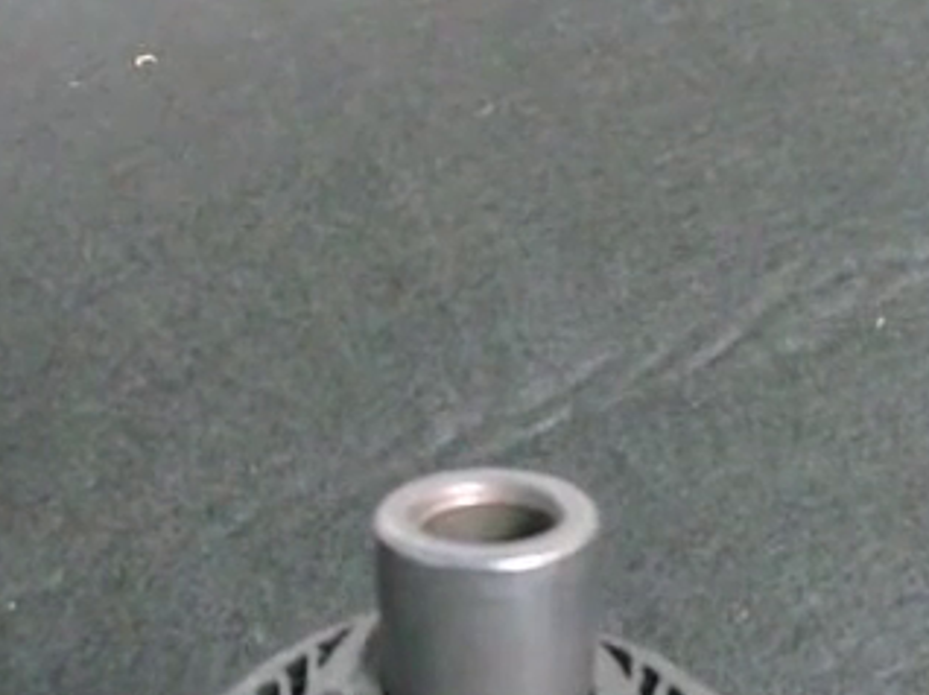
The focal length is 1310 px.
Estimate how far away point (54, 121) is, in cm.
31.0
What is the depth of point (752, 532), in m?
0.249
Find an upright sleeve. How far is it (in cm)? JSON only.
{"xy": [486, 605], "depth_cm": 11.1}
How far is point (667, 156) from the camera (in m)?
0.303
